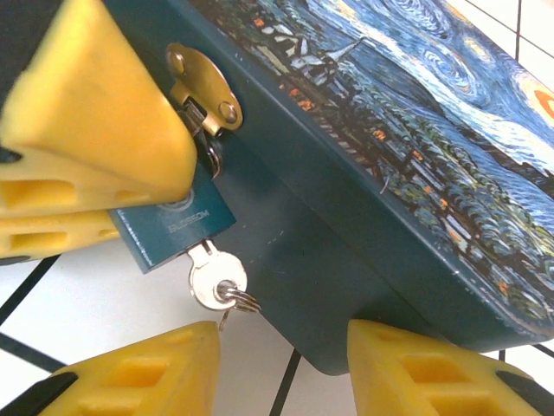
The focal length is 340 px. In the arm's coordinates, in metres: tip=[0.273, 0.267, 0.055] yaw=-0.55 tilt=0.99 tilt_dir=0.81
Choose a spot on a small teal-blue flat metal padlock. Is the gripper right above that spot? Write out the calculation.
Small teal-blue flat metal padlock: at (177, 227)
Spot straight below the gripper: (248, 354)
Gap right in the picture ≈ -0.032 m
Gap up in the picture ≈ 0.019 m
Picture right, in the arm's axes = (cos(yaw), sin(yaw)) = (cos(-0.55), sin(-0.55)) = (0.853, -0.523)
Picture up, in the arm's axes = (-sin(yaw), cos(yaw)) = (0.523, 0.853)
Move = gap right × picture right + gap up × picture up = -0.032 × (0.853, -0.523) + 0.019 × (0.523, 0.853) = (-0.017, 0.033) m
Goal = tip + move = (0.273, 0.267) + (-0.017, 0.033) = (0.256, 0.300) m
Distance to move = √((-0.017)² + 0.033²) = 0.037 m
Lined up (within 0.02 m)? 0.037 ≥ 0.02, so no
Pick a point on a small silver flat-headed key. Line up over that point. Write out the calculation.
Small silver flat-headed key: at (215, 279)
Spot straight below the gripper: (248, 354)
Gap right in the picture ≈ -0.022 m
Gap up in the picture ≈ 0.010 m
Picture right, in the arm's axes = (cos(yaw), sin(yaw)) = (cos(-0.55), sin(-0.55)) = (0.853, -0.523)
Picture up, in the arm's axes = (-sin(yaw), cos(yaw)) = (0.523, 0.853)
Move = gap right × picture right + gap up × picture up = -0.022 × (0.853, -0.523) + 0.010 × (0.523, 0.853) = (-0.014, 0.020) m
Goal = tip + move = (0.273, 0.267) + (-0.014, 0.020) = (0.259, 0.287) m
Distance to move = √((-0.014)² + 0.020²) = 0.024 m
Lined up before moving (within 0.02 m)? 0.024 ≥ 0.02, so no
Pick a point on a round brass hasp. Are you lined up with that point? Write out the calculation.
Round brass hasp: at (203, 82)
Spot straight below the gripper: (248, 354)
Gap right in the picture ≈ -0.030 m
Gap up in the picture ≈ 0.046 m
Picture right, in the arm's axes = (cos(yaw), sin(yaw)) = (cos(-0.55), sin(-0.55)) = (0.853, -0.523)
Picture up, in the arm's axes = (-sin(yaw), cos(yaw)) = (0.523, 0.853)
Move = gap right × picture right + gap up × picture up = -0.030 × (0.853, -0.523) + 0.046 × (0.523, 0.853) = (-0.002, 0.055) m
Goal = tip + move = (0.273, 0.267) + (-0.002, 0.055) = (0.271, 0.322) m
Distance to move = √((-0.002)² + 0.055²) = 0.055 m
Lined up (within 0.02 m)? 0.055 ≥ 0.02, so no
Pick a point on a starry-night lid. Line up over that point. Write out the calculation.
Starry-night lid: at (415, 156)
Spot straight below the gripper: (248, 354)
Gap right in the picture ≈ 0.017 m
Gap up in the picture ≈ 0.033 m
Picture right, in the arm's axes = (cos(yaw), sin(yaw)) = (cos(-0.55), sin(-0.55)) = (0.853, -0.523)
Picture up, in the arm's axes = (-sin(yaw), cos(yaw)) = (0.523, 0.853)
Move = gap right × picture right + gap up × picture up = 0.017 × (0.853, -0.523) + 0.033 × (0.523, 0.853) = (0.032, 0.019) m
Goal = tip + move = (0.273, 0.267) + (0.032, 0.019) = (0.305, 0.286) m
Distance to move = √(0.032² + 0.019²) = 0.037 m
Lined up before moving (within 0.02 m)? 0.037 ≥ 0.02, so no
